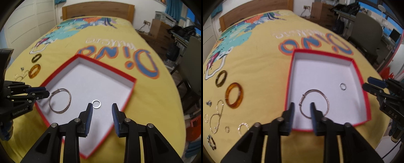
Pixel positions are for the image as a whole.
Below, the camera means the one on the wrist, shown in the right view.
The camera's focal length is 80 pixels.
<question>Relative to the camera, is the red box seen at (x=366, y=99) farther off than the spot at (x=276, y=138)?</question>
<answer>Yes.</answer>
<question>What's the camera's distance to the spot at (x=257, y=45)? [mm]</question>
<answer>267 millimetres.</answer>
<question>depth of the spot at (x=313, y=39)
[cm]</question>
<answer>30.4 centimetres.</answer>
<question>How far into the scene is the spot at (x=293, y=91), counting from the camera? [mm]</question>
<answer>179 millimetres.</answer>
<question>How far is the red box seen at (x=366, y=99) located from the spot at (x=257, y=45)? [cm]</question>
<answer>44.2 centimetres.</answer>
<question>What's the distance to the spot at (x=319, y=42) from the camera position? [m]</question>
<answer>0.294 metres.</answer>
